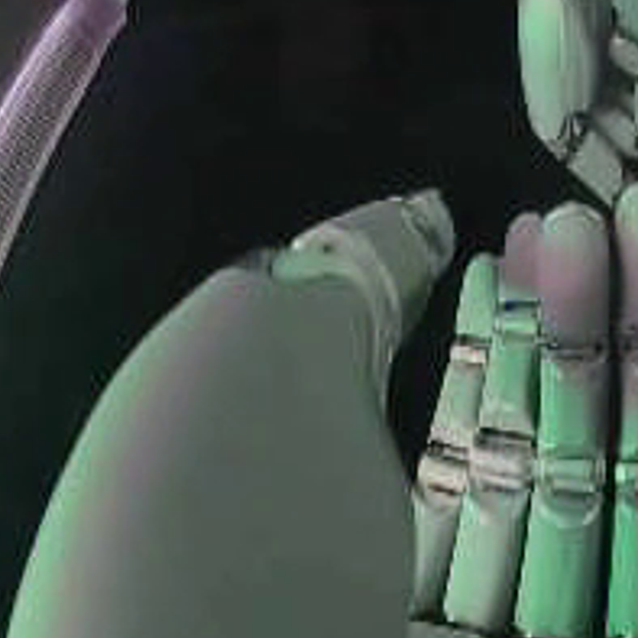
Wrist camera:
How far into the scene is the point at (x=195, y=234), counting from the camera? Answer: 923 millimeters.
Say whether the point at (x=157, y=286) sits closer to the lens than the point at (x=218, y=79) does. Answer: Yes.
I'd like the distance from the camera to the point at (x=312, y=182). Answer: 879 millimeters.
the depth at the point at (x=53, y=464)? Answer: 840 millimeters.
